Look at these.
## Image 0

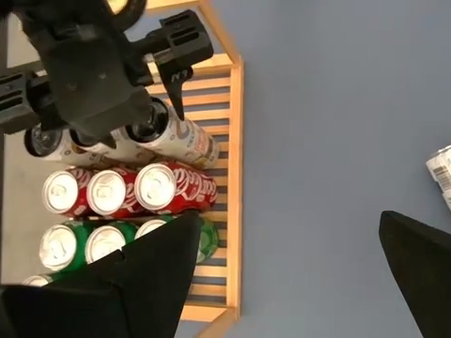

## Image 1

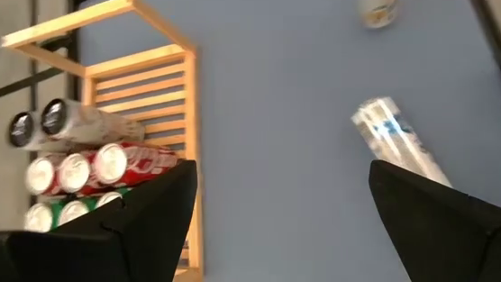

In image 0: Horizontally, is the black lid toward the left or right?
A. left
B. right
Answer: A. left
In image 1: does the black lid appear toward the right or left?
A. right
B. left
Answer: B. left
